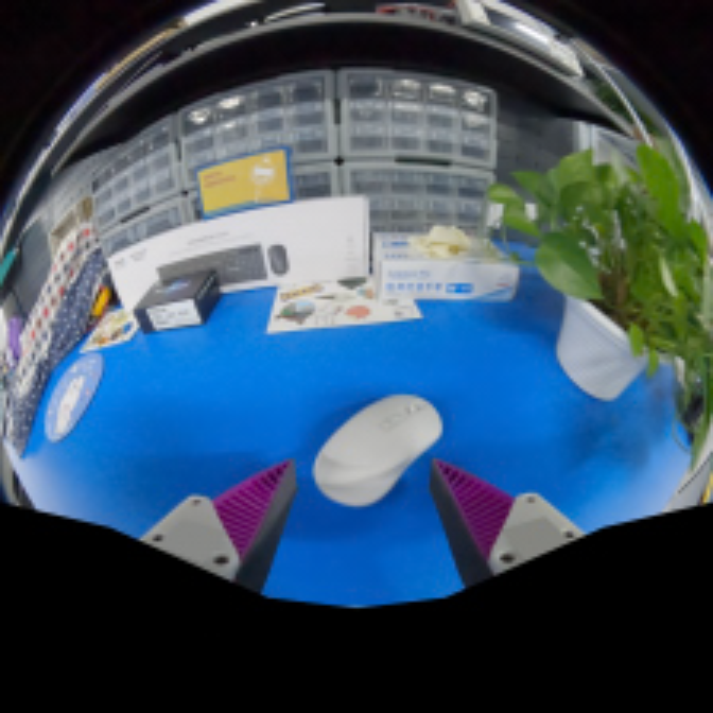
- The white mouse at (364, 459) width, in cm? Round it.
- 6 cm
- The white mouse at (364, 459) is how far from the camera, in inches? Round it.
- 8 in
